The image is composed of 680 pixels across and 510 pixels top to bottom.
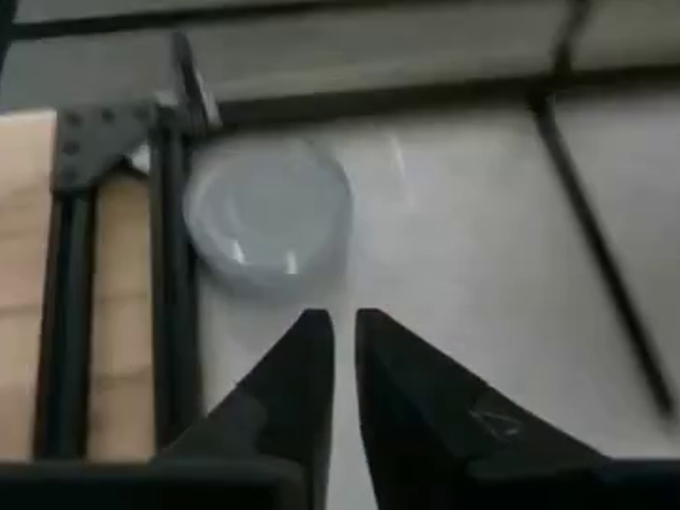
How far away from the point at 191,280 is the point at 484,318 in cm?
15.5

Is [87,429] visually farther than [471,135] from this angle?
No

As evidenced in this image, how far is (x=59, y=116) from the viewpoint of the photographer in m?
0.369

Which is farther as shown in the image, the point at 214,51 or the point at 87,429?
the point at 214,51

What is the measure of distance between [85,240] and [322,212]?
13.1cm

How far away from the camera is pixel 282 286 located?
12.62 inches

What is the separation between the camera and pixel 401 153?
366mm

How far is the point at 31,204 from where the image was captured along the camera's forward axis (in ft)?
1.136

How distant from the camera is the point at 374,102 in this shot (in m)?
0.374

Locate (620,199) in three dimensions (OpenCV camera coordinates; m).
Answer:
(0.157, -0.032, 0.357)

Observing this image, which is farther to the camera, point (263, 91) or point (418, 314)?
point (263, 91)

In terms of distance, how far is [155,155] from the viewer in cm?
34.9

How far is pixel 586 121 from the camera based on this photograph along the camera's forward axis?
1.254ft

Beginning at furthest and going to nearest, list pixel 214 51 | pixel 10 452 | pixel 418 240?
1. pixel 214 51
2. pixel 418 240
3. pixel 10 452

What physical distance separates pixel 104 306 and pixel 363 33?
1.413m

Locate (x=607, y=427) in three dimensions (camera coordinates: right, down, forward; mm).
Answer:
(123, 80, 297)

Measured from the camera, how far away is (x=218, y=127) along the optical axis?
36.6 centimetres

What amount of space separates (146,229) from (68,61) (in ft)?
4.520

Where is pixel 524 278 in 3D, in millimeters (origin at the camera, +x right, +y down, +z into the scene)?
(96, 12, 332)

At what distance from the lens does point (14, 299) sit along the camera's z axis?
31.8cm

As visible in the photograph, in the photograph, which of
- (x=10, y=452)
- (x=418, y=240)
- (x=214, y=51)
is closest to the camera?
(x=10, y=452)

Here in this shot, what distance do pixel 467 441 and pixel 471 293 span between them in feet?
0.883

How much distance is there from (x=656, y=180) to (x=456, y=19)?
1.380 m
